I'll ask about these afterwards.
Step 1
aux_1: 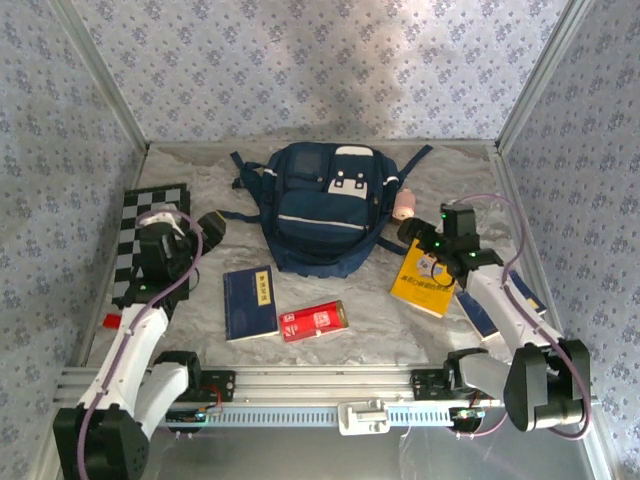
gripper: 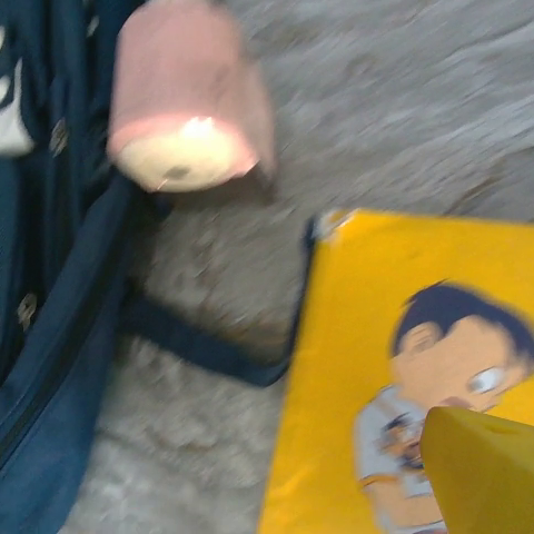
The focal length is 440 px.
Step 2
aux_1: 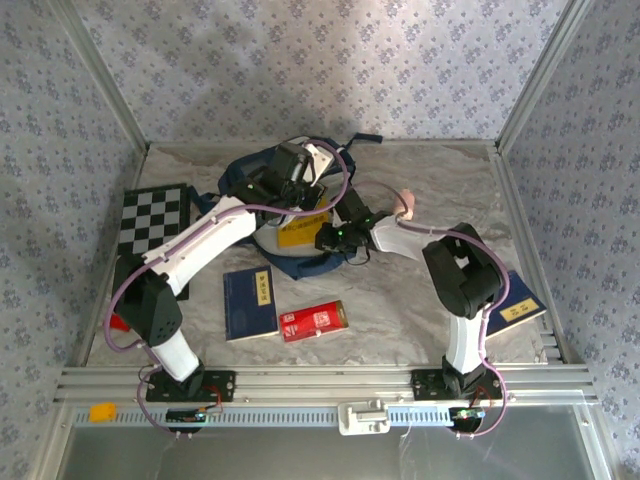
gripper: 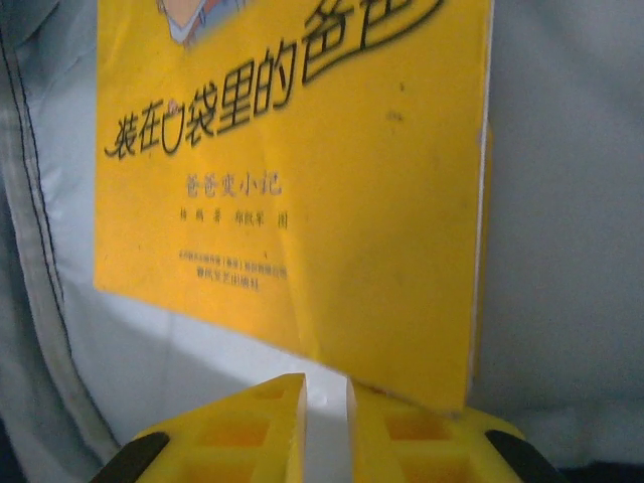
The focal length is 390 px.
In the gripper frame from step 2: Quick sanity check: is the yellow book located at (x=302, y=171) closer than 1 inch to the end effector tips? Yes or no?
no
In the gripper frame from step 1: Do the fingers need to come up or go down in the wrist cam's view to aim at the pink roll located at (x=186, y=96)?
up
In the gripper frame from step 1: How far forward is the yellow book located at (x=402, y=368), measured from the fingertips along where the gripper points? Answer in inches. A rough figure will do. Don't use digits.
three inches
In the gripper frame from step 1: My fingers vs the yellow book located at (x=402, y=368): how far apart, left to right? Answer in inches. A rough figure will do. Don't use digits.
right three inches
